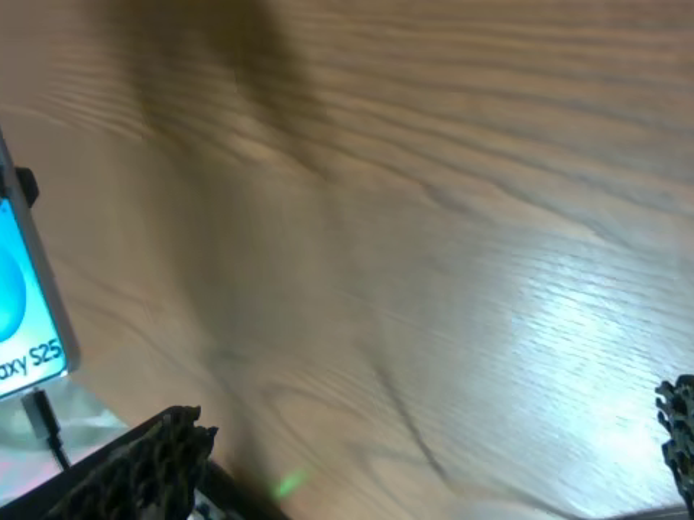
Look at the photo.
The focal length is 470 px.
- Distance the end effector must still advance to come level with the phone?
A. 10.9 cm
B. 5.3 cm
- A
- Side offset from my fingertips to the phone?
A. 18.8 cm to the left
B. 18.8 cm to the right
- A
